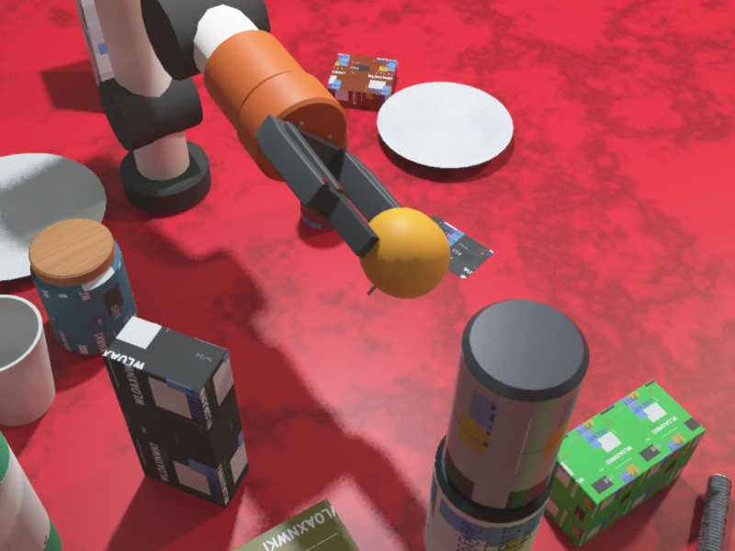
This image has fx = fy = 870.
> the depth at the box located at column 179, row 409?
About 65.2 centimeters from the camera.
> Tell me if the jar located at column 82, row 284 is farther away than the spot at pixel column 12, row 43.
No
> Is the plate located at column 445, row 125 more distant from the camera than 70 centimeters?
Yes
